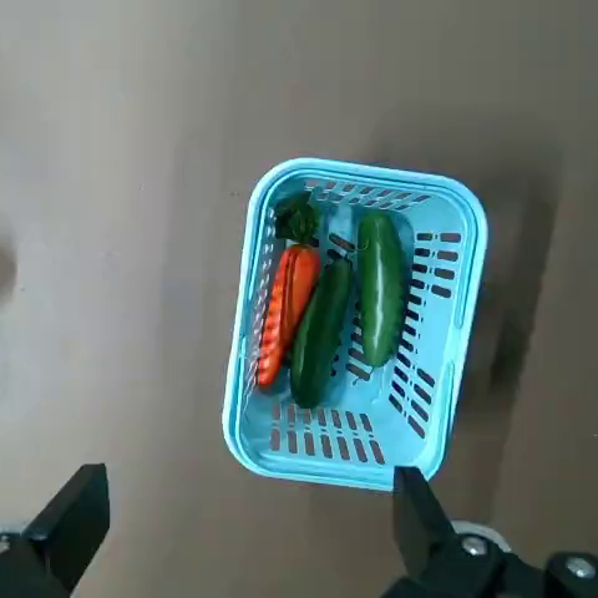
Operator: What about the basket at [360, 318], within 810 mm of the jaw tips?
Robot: Yes.
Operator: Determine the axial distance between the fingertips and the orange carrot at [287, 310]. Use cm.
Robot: Approximately 36.7 cm.
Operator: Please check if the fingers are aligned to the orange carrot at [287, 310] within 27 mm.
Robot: Yes.
